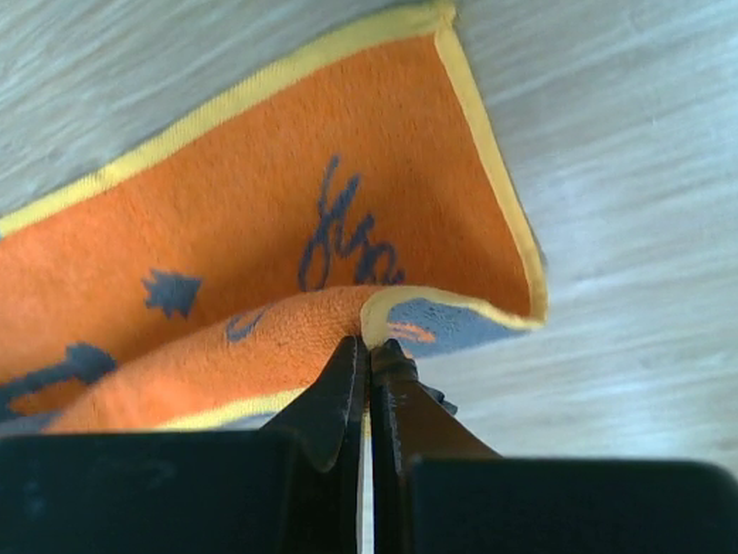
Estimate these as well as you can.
measured depth of pixel x=115, y=166: 23.9 cm
deeper of pixel x=602, y=308 and pixel x=451, y=405: pixel x=451, y=405
depth reading for pixel x=10, y=92: 23.6 cm
pixel x=626, y=36 camera range: 16.5 cm
